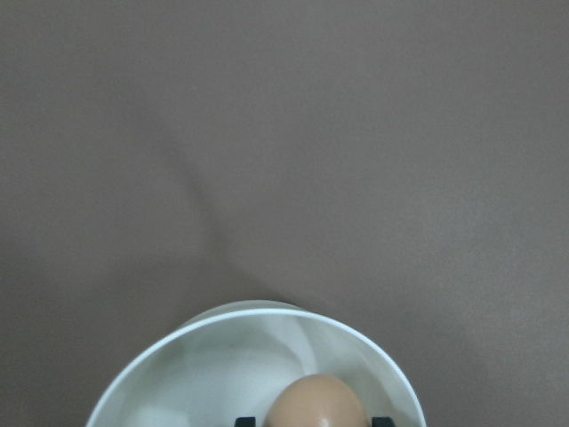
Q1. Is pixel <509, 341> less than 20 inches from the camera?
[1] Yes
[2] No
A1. 1

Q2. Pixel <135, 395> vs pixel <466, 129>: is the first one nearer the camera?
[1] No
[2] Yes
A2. 2

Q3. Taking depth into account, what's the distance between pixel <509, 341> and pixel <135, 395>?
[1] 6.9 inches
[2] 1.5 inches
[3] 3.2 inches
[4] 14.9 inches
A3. 1

